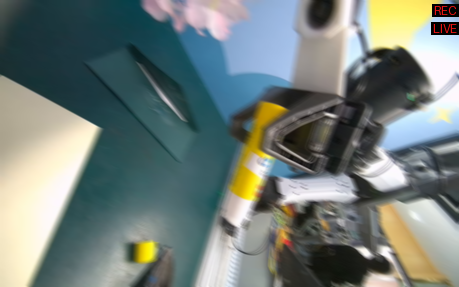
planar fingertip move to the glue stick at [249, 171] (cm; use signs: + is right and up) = (+1.8, +1.9)
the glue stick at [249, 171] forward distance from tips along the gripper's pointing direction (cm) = 4.6
